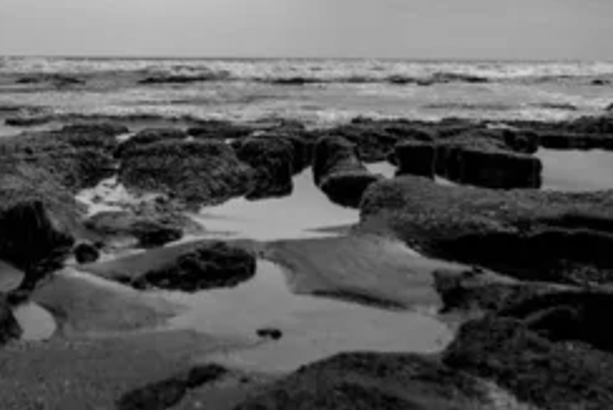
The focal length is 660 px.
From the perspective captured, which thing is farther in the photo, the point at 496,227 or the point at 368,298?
the point at 496,227

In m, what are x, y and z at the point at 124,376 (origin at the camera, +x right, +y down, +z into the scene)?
(-1.07, 0.97, 3.84)

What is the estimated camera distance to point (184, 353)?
14.0 ft

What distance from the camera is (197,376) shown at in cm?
380

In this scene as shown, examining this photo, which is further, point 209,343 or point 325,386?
point 209,343

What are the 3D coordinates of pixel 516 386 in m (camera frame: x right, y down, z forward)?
(1.01, 0.89, 3.85)

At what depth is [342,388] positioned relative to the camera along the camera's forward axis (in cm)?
352

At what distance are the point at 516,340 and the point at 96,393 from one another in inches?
93.6

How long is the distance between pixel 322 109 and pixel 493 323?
20553 millimetres

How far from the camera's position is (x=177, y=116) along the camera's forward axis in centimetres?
2004

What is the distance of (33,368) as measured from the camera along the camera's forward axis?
3.81m

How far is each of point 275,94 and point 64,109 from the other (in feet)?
40.2

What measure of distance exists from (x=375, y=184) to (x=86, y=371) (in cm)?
581

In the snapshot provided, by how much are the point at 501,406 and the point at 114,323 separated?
2541mm

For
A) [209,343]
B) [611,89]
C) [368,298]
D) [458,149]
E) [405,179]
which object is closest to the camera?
[209,343]

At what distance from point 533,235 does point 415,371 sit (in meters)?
3.75

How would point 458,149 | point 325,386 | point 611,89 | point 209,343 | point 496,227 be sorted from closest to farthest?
point 325,386
point 209,343
point 496,227
point 458,149
point 611,89

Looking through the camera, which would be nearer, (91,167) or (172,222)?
(172,222)

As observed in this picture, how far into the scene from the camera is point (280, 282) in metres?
5.91

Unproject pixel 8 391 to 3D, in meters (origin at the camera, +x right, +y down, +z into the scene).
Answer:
(-1.63, 1.01, 3.53)

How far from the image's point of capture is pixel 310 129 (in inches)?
674

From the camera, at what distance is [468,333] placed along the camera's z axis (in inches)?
171

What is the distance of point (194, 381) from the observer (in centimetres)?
375
